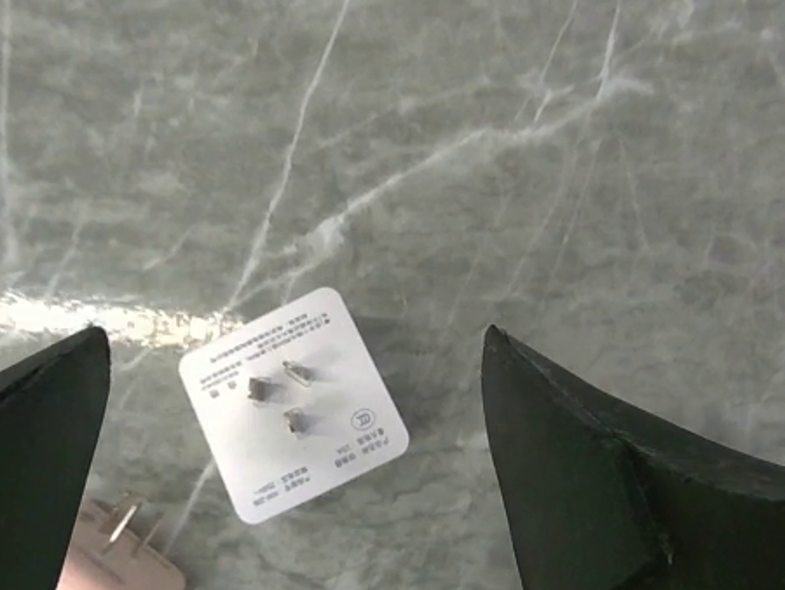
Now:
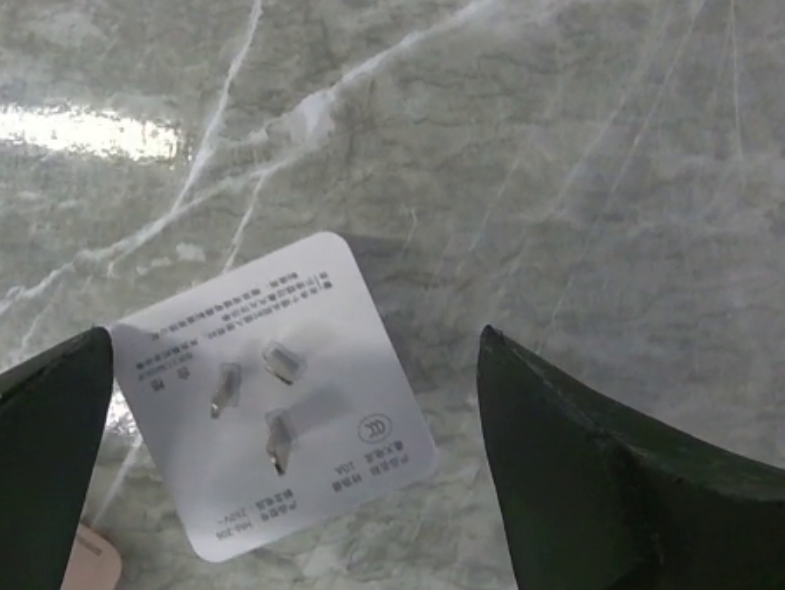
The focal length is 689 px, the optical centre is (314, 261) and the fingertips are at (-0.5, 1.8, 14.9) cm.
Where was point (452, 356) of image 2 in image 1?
[441, 407]
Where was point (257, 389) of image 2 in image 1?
[282, 394]
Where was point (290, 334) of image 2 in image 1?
[304, 356]
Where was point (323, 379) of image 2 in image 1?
[326, 386]
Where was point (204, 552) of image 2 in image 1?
[245, 516]
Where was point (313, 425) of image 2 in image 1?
[320, 418]
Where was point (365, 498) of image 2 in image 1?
[358, 471]
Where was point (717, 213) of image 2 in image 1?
[636, 289]
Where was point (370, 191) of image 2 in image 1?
[371, 284]
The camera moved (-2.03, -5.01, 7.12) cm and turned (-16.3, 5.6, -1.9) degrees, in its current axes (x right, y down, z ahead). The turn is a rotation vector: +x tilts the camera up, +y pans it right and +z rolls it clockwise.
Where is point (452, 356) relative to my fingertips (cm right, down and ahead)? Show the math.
Same point in image 1: (441, 407)
Lens distortion: small
Corrected for the turn = (441, 407) rotated by (16.3, -5.6, 1.9) degrees = (369, 211)
Disparity in y = 211 - 356 = -145 px
Pixels from centre = 211 - 261 = -50 px
Depth = (focal length * move down - pixels from centre * move ahead) / disparity = (689 * (-5.01) - (-50) * 7.12) / (-145) = (-3451.89 - (-356)) / (-145) = -3095.89 / (-145) = 21.4 cm
Right of the camera = (x - centre x) * depth / focal length = (452 - 314) * 21.4 / 689 = 4.3 cm
Down from the camera = (y - centre y) * depth / focal length = (356 - 261) * 21.4 / 689 = 3.0 cm
From the fingertips = (right, down, depth) - fingertips = (4.3, 3.0, 21.4) - (-0.5, 1.8, 14.9) = (4.8, 1.2, 6.5) cm
Between the fingers? no
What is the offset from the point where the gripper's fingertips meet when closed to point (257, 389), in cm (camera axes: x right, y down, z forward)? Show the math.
Same point in image 1: (282, 394)
Lens distortion: small
Corrected for the turn = (282, 394) rotated by (16.3, -5.6, 1.9) degrees = (213, 194)
Disparity in y = 194 - 389 = -195 px
Pixels from centre = 194 - 261 = -67 px
Depth = (focal length * move down - pixels from centre * move ahead) / disparity = (689 * (-5.01) - (-67) * 7.12) / (-195) = (-3451.89 - (-477.04)) / (-195) = -2974.85 / (-195) = 15.3 cm
Right of the camera = (x - centre x) * depth / focal length = (257 - 314) * 15.3 / 689 = -1.3 cm
Down from the camera = (y - centre y) * depth / focal length = (389 - 261) * 15.3 / 689 = 2.8 cm
From the fingertips = (right, down, depth) - fingertips = (-1.3, 2.8, 15.3) - (-0.5, 1.8, 14.9) = (-0.8, 1.0, 0.4) cm
Between the fingers? yes
